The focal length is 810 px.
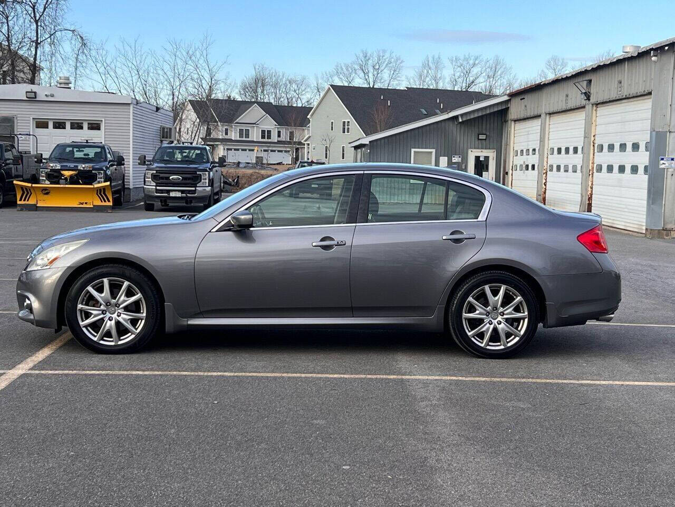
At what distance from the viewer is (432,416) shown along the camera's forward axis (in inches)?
193

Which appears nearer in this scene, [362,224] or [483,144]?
[362,224]

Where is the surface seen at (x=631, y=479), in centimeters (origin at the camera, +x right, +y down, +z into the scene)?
(144, 111, 396)

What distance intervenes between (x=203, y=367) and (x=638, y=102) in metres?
17.0

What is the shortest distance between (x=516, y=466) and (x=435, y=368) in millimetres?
2045

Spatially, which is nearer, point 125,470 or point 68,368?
point 125,470

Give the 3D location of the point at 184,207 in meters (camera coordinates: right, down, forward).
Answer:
(-5.21, -1.55, 27.42)

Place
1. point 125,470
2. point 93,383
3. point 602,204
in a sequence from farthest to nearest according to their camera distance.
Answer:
point 602,204
point 93,383
point 125,470

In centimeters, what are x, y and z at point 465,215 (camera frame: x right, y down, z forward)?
(103, -30, 646)

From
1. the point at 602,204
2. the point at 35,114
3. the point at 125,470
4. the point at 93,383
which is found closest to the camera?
the point at 125,470

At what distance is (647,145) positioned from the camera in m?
19.2

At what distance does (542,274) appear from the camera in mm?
6363

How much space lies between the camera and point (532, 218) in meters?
6.47

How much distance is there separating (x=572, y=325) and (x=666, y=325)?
1.95 metres

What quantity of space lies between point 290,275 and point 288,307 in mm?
256

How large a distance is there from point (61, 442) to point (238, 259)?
7.30ft

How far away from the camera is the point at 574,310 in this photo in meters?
6.43

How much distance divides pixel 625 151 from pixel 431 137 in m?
15.2

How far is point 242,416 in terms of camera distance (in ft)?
15.9

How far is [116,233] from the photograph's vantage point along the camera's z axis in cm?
631

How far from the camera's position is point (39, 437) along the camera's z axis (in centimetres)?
441

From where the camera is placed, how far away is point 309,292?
6250 millimetres
